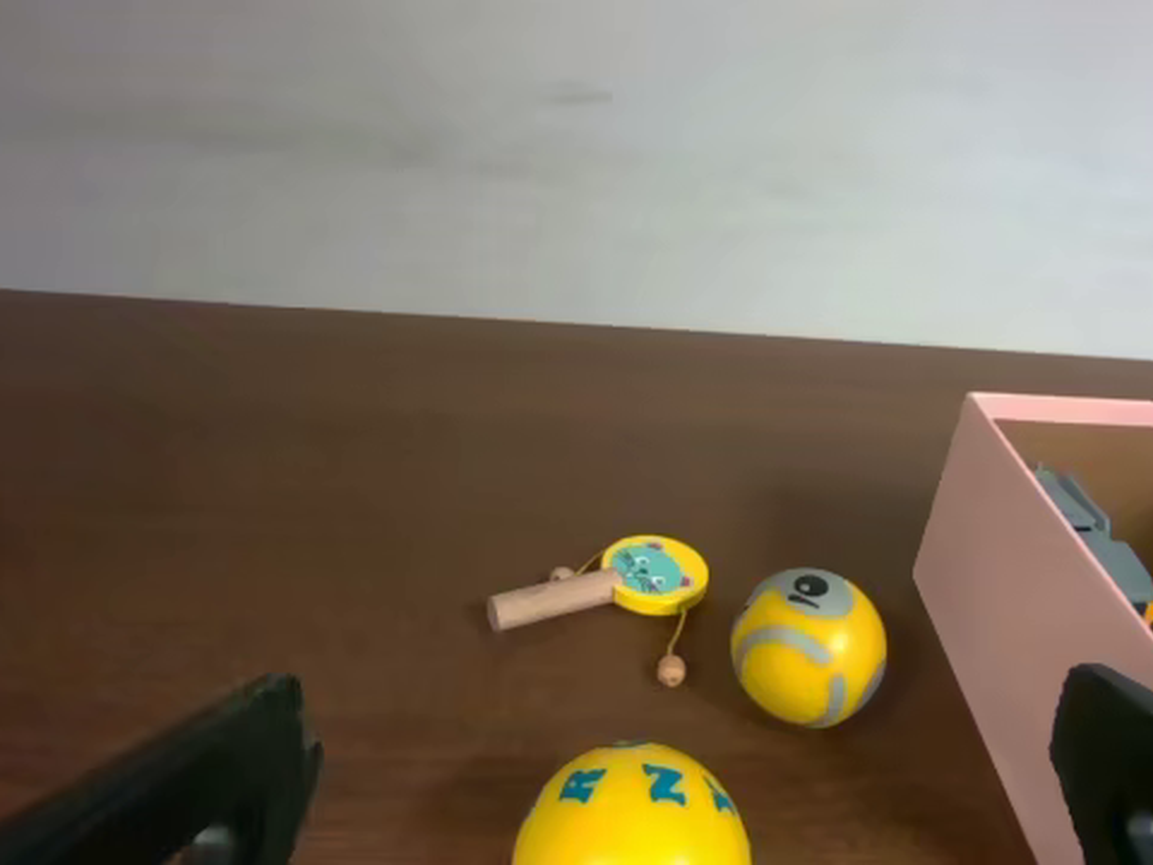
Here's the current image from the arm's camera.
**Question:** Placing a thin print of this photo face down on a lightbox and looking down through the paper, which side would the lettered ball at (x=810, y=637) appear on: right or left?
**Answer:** Left.

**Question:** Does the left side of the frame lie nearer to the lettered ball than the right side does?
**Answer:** No.

